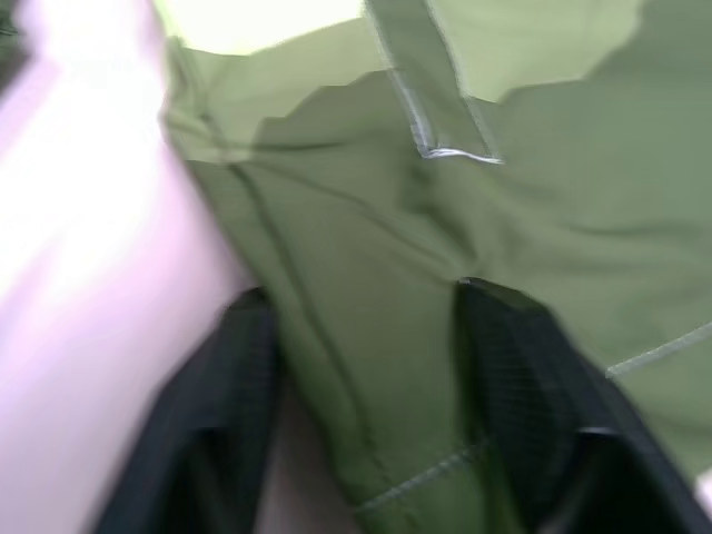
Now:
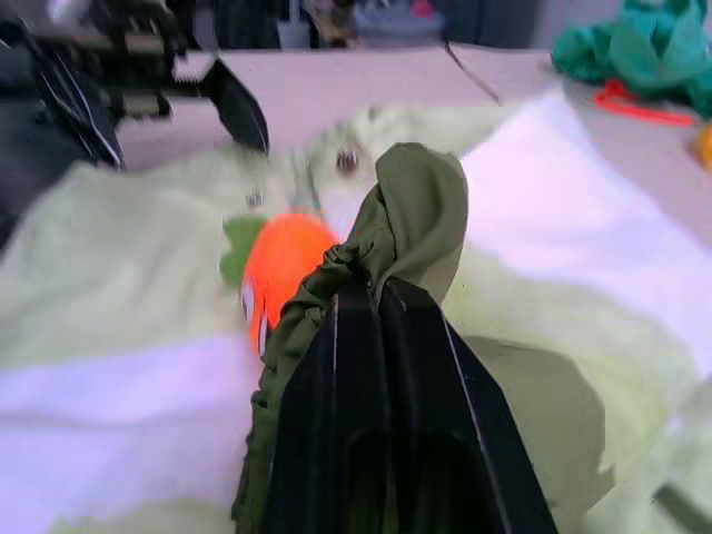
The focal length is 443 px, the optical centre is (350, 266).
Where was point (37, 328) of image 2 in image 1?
out of view
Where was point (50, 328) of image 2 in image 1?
out of view
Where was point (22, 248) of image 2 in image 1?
out of view
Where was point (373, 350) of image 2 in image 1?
on the gripper
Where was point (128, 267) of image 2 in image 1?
out of view
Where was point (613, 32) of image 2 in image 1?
out of view
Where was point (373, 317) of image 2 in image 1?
on the gripper
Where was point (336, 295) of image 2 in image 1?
on the gripper
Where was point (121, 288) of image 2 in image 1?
out of view
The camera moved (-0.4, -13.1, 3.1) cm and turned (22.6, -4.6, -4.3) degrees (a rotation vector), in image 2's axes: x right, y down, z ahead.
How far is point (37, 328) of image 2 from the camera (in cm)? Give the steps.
Same point in image 1: out of view, so can't triangulate
Estimated depth ≈ 19.7 cm
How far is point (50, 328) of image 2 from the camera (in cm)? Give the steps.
Same point in image 1: out of view, so can't triangulate
Estimated depth ≈ 19.7 cm
